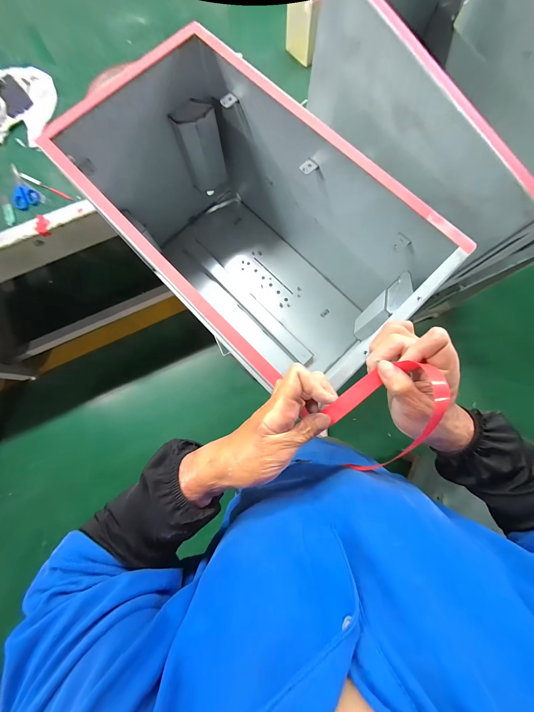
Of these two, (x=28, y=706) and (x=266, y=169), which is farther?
(x=266, y=169)

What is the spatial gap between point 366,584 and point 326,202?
51.1 centimetres

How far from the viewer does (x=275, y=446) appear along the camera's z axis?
0.691ft

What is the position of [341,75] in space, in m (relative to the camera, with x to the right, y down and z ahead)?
(0.136, -0.511, 0.456)

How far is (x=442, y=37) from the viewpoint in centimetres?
52.4

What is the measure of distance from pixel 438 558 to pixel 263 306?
1.739ft

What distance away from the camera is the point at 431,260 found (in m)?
0.378

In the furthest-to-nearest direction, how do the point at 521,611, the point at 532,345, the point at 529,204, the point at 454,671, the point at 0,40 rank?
1. the point at 532,345
2. the point at 0,40
3. the point at 529,204
4. the point at 521,611
5. the point at 454,671

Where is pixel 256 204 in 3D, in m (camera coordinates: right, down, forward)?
(-0.027, -0.387, 0.637)

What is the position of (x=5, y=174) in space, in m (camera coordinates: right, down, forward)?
(-0.698, -0.486, 0.668)

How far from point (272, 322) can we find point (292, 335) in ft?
0.193

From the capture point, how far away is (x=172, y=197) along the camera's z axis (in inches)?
22.94

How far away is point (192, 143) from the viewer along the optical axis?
0.473m

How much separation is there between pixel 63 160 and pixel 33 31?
0.994 metres

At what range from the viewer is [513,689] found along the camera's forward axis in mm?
128

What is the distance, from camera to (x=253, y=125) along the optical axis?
1.455ft

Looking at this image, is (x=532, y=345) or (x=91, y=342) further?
(x=532, y=345)

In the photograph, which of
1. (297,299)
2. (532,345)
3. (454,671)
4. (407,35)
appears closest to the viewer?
(454,671)

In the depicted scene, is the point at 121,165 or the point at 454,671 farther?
the point at 121,165

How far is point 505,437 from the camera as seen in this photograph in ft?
0.776

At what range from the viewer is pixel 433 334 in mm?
199

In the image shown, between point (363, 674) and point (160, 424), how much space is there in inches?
57.97
